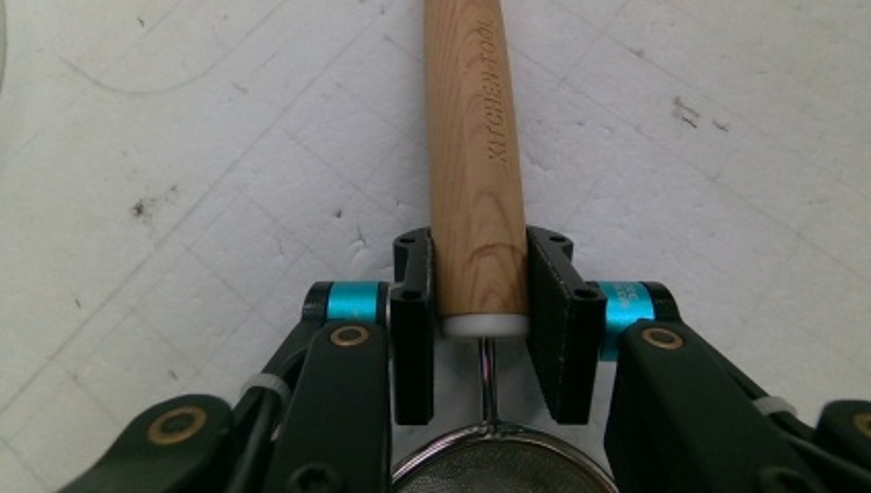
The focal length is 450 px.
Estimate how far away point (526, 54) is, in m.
0.125
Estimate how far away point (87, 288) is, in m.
0.112
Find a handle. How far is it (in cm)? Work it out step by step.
Pixel: (475, 194)
Edges: (429, 170), (517, 166)
Span in pixels = sqrt((517 - 429)^2 + (170 - 166)^2) = 88 px
Actual span: about 1.8 cm
Distance from the camera = focal length * actual span / span in pixels = 450 * 1.8 / 88 = 9.2 cm
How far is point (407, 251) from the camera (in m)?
0.087
